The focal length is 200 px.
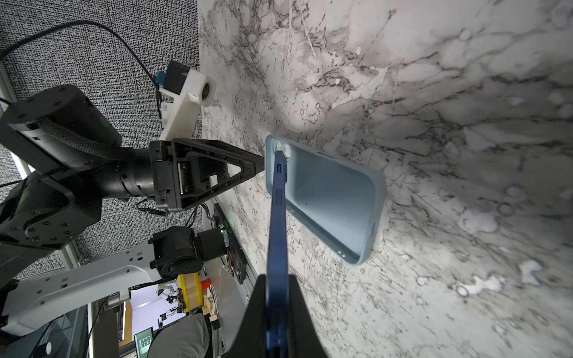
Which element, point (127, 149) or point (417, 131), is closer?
point (417, 131)

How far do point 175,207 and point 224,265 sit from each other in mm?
400

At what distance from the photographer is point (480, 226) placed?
97 mm

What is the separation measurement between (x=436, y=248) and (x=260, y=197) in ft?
0.738

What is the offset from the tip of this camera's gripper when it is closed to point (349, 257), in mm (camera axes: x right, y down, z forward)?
(57, 13, 64)

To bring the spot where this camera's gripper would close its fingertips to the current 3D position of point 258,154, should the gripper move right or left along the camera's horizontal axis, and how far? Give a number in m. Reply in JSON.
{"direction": "left", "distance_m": 0.029}

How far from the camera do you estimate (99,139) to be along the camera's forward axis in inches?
7.94

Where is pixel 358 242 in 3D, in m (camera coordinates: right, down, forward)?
(0.062, 0.051, 0.154)

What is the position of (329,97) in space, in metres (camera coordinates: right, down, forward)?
(0.042, -0.058, 0.166)

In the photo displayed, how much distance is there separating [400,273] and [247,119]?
0.849 feet

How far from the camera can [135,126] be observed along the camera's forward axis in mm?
559

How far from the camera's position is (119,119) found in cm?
53.5

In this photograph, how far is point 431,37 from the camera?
0.103 metres

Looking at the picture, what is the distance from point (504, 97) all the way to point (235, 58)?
31.7 centimetres

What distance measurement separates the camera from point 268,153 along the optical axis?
0.841 feet

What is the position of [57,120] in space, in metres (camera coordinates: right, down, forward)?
(-0.188, -0.041, 0.170)

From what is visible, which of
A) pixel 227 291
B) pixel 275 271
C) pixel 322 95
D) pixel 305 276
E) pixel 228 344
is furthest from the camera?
pixel 228 344

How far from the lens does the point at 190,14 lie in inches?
20.46

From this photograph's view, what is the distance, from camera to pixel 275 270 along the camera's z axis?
0.076 m

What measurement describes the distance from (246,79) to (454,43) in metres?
0.250

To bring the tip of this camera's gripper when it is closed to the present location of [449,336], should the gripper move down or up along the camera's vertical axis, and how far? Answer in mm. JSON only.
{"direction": "down", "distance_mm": 37}

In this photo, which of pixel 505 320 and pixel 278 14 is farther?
pixel 278 14

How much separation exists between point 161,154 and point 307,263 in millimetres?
185

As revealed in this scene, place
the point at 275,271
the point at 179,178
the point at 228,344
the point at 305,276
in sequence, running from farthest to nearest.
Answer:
the point at 228,344 → the point at 305,276 → the point at 179,178 → the point at 275,271

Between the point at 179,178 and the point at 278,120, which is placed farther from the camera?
the point at 278,120

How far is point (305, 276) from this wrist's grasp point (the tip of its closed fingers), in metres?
0.152

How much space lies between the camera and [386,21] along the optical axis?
0.398 feet
